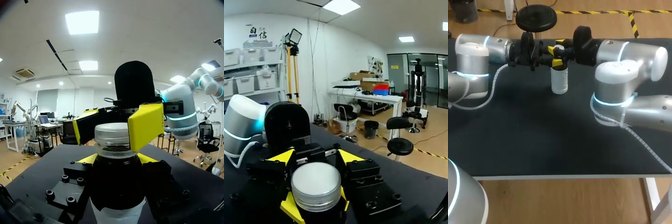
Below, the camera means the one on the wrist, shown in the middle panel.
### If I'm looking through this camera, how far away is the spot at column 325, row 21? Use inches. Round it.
92 in

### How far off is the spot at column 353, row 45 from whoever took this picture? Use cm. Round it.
319 cm

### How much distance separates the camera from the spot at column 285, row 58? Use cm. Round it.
151 cm

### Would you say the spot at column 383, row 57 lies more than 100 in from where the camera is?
Yes

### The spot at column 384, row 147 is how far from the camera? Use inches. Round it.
68 in

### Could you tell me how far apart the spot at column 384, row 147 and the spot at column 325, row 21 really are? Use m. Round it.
3.07 m

